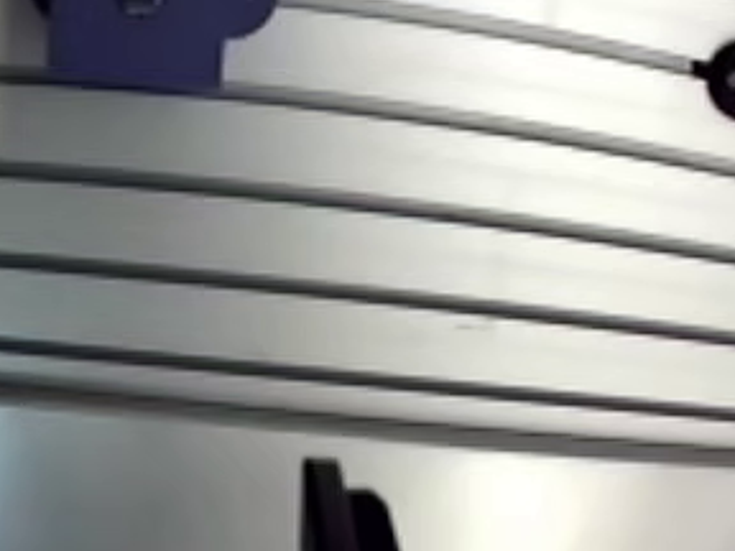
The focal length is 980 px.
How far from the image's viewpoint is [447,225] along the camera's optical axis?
514mm

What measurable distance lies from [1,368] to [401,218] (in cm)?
23.4

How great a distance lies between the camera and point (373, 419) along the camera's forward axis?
1.800 feet

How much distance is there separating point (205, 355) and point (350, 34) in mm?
190

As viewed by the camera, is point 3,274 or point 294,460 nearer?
point 3,274

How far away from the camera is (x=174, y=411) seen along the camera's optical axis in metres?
0.528

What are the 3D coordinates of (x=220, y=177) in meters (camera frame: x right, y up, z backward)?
(-0.073, 0.050, -0.490)

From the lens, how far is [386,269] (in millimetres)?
518

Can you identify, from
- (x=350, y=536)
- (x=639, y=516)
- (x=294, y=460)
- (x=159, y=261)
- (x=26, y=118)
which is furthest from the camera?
(x=639, y=516)

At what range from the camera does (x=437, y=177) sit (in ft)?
1.651

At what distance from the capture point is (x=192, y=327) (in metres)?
0.517

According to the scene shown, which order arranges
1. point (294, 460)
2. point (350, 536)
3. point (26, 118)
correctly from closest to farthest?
point (350, 536) → point (26, 118) → point (294, 460)

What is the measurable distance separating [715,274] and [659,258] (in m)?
0.039

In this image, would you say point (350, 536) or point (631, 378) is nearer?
point (350, 536)

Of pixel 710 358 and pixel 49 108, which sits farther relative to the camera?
pixel 710 358

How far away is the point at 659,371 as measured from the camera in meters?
0.560

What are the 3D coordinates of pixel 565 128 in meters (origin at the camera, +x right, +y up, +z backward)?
(0.105, 0.078, -0.507)

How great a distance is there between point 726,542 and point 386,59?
0.381m

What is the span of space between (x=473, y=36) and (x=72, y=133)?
20.6 centimetres

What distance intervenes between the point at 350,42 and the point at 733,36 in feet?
0.681

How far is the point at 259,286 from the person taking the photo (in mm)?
517

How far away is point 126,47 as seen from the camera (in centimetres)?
39.3

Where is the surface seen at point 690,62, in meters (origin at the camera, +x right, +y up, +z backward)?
(0.177, 0.117, -0.504)
